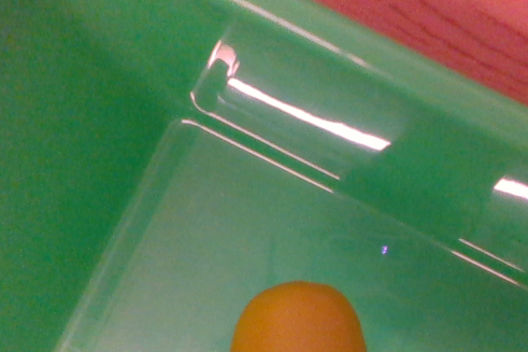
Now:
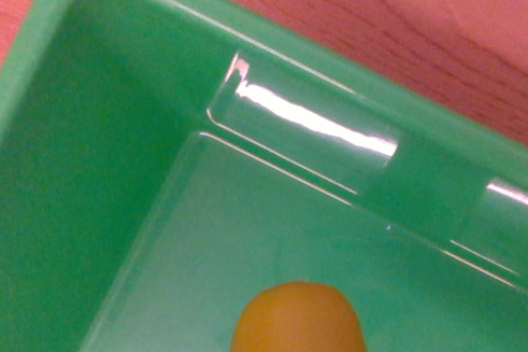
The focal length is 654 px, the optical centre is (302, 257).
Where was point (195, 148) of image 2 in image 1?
[178, 136]
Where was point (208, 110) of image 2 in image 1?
[191, 95]
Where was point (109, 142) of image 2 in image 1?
[77, 129]
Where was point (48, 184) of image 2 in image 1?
[3, 178]
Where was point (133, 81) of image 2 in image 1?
[104, 57]
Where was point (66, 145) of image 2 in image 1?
[23, 132]
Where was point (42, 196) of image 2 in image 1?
out of view
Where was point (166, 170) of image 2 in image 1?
[147, 161]
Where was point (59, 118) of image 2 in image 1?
[13, 100]
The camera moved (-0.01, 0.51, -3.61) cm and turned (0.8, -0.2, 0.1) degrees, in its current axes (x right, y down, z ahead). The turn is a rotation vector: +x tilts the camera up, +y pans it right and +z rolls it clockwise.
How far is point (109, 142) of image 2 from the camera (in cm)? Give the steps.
In image 1: (77, 129)
Lens distortion: small
With the camera's turn undone = (77, 129) rotated by (-0.8, 0.2, -0.1) degrees = (80, 139)
Disparity in x = 80 − 109 = -29 px
Pixels from centre = 80 − 302 = -222 px
Depth = (focal length × move right − pixels from centre × move ahead) / disparity = (654 × (-0.01) − (-222) × (-3.61)) / (-29) = (-6.54 − 801.42) / (-29) = -807.96 / (-29) = 27.9 cm
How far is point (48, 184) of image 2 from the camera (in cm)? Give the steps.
In image 1: (3, 178)
Lens distortion: small
With the camera's turn undone = (3, 178) rotated by (-0.8, 0.2, -0.1) degrees = (6, 188)
Disparity in x = 6 − 48 = -42 px
Pixels from centre = 6 − 302 = -296 px
Depth = (focal length × move right − pixels from centre × move ahead) / disparity = (654 × (-0.01) − (-296) × (-3.61)) / (-42) = (-6.54 − 1068.56) / (-42) = -1075.1 / (-42) = 25.6 cm
